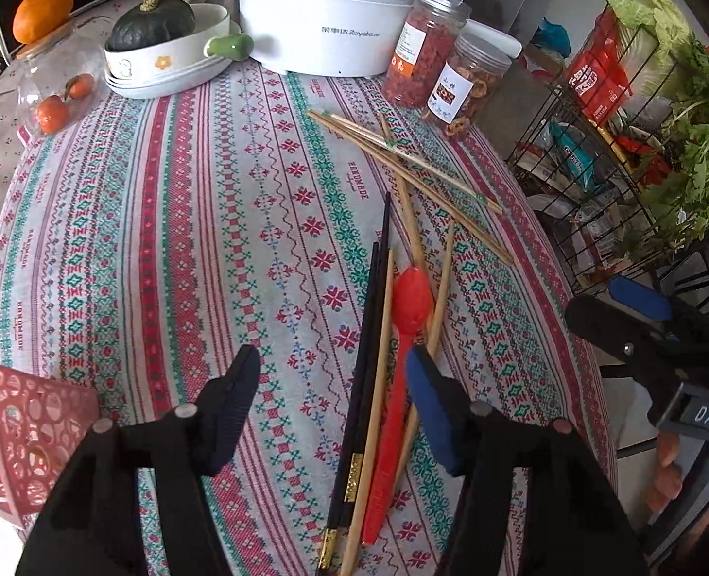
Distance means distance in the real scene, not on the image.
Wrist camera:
> How far are point (340, 355) and point (393, 256) from each other? No need to be exact.
About 3 inches.
> Looking at this photo, what's the depth of point (544, 124)? No need to be exact.
About 15 inches.
> Distance of point (485, 174) from the lens? No need to be exact.
About 11 inches.
> how far away is point (340, 355) from the camera in this shot
No need to be exact.
About 7 inches.
> does the camera sit more than 6 inches from point (143, 208)
Yes.
